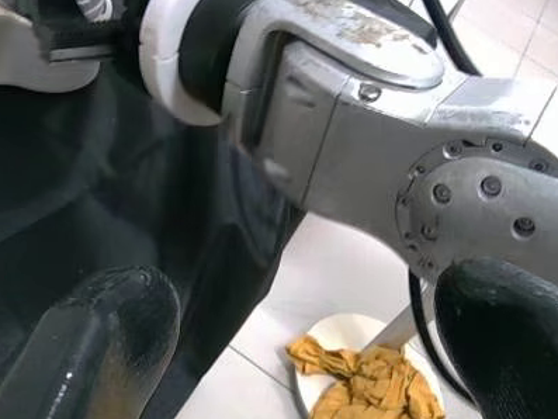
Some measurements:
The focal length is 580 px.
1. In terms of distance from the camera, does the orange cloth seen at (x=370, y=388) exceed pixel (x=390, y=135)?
yes
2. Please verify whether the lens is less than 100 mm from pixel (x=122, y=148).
no
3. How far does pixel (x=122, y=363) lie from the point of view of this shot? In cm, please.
7.8
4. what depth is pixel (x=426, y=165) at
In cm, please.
14.4
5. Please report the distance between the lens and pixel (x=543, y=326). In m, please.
0.073
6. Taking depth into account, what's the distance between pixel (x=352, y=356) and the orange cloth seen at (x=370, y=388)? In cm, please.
5.9
